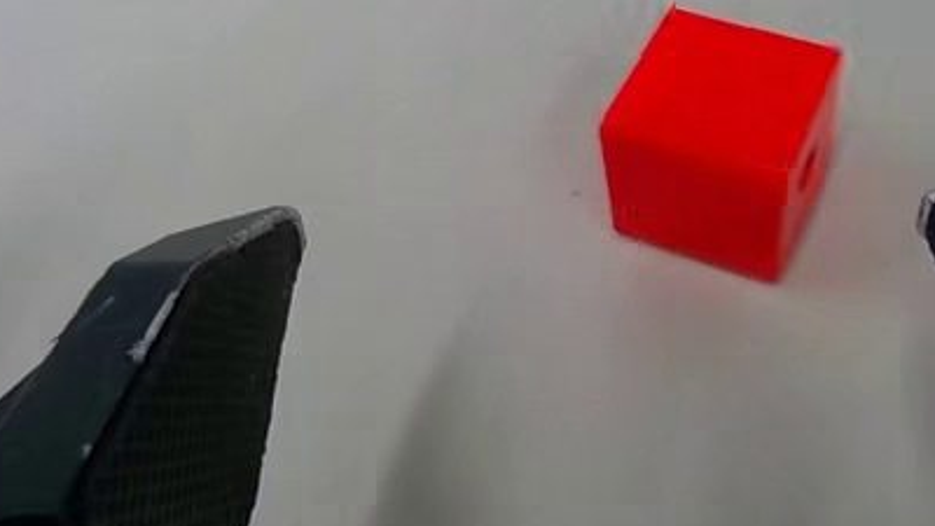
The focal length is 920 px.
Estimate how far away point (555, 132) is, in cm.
17.0
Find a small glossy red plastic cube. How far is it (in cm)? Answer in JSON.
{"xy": [718, 136], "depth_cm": 12.8}
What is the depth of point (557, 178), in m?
0.163
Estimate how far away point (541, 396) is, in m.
0.135
